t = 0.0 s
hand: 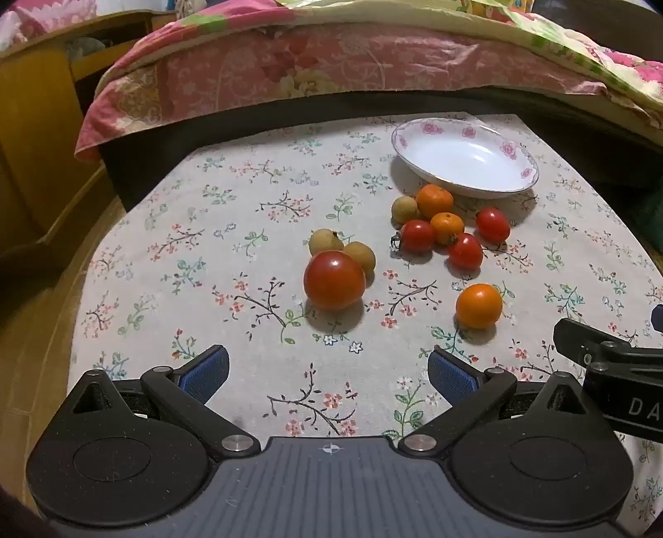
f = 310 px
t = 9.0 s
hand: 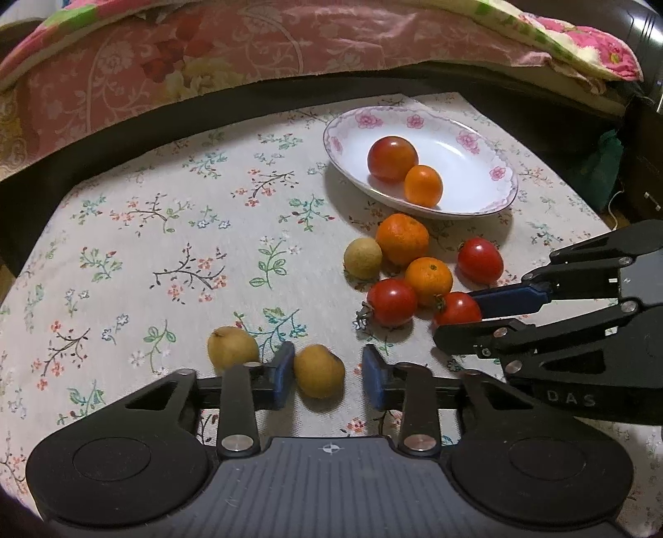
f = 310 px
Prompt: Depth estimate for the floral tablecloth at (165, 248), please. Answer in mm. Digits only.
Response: 207

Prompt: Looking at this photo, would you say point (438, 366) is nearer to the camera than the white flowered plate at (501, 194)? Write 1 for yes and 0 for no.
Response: 1

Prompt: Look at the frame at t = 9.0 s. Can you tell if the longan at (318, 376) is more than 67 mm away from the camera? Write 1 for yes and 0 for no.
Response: 1

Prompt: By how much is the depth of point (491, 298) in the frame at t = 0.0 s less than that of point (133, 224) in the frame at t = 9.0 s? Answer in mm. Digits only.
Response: 29

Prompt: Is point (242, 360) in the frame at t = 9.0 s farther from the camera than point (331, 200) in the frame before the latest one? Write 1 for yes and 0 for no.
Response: 0

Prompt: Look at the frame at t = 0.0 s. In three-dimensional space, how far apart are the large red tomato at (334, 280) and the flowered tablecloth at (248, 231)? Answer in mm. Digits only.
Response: 125

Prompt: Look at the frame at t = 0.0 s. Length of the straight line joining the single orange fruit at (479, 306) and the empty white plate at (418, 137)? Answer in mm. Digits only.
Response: 261

